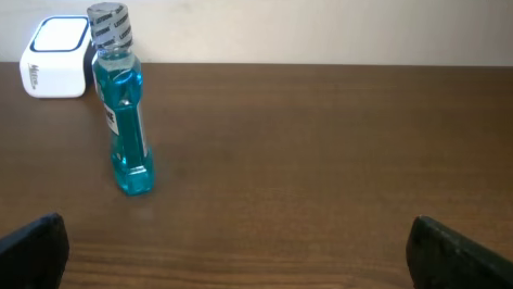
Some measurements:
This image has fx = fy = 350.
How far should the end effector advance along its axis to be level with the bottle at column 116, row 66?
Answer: The bottle at column 116, row 66: 193 mm.
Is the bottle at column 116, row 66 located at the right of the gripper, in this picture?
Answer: Nope.
